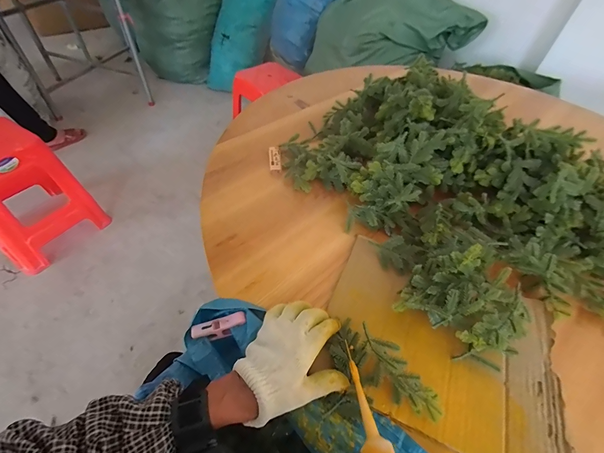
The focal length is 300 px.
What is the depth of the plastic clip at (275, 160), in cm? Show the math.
Edge pixels: (273, 146), (275, 171)
Real span: about 5.1 cm
Apparent span = sqrt((275 - 273)^2 + (171 - 146)^2) = 25 px
Depth = focal length * real span / apparent span = 300 * 5.1 / 25 = 61.2 cm
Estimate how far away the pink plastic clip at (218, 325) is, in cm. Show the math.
Edge pixels: (190, 337), (245, 319)
Real span: about 7.7 cm
Apparent span = sqrt((245 - 190)^2 + (337 - 319)^2) = 58 px
Depth = focal length * real span / apparent span = 300 * 7.7 / 58 = 39.8 cm
